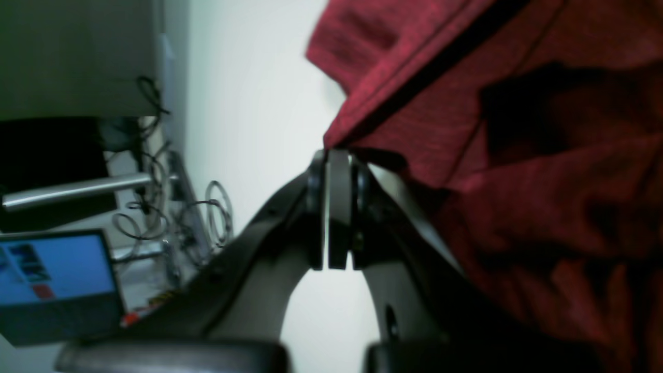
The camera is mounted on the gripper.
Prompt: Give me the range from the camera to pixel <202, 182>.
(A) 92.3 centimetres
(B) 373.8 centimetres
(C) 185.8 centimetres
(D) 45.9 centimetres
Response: D

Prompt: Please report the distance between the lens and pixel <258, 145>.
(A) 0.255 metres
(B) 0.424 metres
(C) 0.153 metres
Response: A

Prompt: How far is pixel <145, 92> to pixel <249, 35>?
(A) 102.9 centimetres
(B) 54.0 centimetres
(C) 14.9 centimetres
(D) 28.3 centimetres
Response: B

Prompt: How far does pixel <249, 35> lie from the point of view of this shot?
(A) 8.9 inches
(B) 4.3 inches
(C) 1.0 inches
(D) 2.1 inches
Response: A

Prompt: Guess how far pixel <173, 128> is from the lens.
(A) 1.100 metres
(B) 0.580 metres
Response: B

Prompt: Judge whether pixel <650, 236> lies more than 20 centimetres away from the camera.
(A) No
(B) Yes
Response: A

